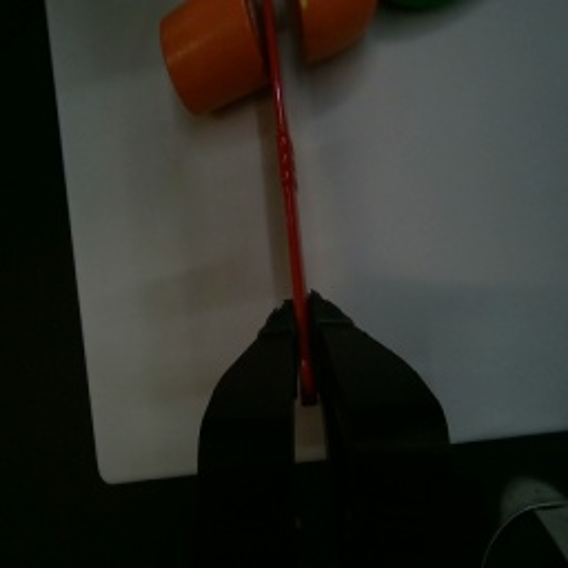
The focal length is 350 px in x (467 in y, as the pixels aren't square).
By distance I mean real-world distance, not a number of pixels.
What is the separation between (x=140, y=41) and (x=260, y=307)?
11.5 cm

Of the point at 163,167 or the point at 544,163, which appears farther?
the point at 163,167

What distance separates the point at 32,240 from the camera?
18.4 centimetres

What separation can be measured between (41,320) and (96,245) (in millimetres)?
46

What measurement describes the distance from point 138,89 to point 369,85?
11.0 centimetres

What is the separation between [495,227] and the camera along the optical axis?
13.5 centimetres

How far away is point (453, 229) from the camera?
0.455 feet

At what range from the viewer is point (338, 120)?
0.15m

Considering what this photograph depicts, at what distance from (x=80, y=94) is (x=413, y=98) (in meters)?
0.16

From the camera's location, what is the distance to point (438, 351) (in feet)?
0.46

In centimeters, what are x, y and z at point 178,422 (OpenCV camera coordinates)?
(-5.0, 4.9, 16.5)

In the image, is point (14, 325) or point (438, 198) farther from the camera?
point (14, 325)

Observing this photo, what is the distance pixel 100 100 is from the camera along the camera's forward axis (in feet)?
0.57

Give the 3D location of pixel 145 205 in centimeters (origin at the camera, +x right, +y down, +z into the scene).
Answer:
(-6.7, -2.9, 16.9)

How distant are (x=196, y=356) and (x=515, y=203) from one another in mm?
143

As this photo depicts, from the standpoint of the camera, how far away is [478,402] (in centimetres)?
13.8

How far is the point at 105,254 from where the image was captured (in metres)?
0.17

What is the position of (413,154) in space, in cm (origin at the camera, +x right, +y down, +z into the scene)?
(5.3, -4.0, 14.2)

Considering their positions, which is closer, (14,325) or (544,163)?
(544,163)

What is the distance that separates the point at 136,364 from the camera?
0.17 m
